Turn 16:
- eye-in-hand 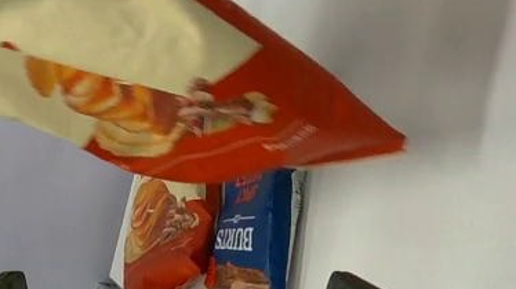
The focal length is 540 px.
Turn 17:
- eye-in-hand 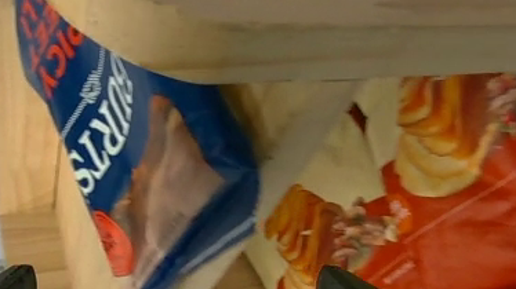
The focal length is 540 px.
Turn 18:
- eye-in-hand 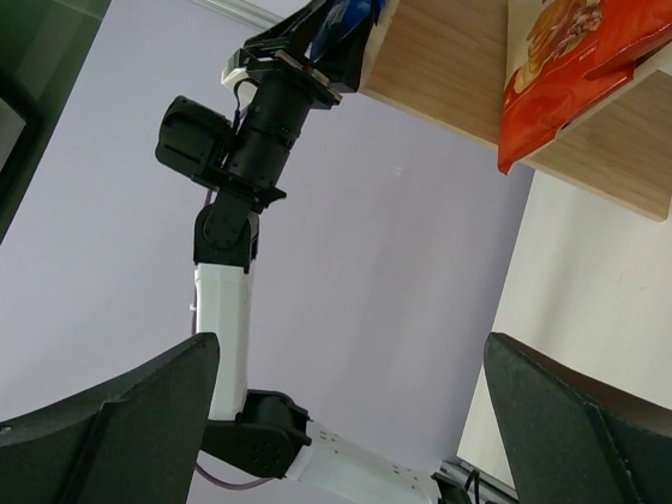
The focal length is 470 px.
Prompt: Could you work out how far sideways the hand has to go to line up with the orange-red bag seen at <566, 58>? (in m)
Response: Right: 0.198 m

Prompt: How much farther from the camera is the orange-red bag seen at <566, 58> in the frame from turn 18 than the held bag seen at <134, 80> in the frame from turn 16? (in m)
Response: 0.189 m

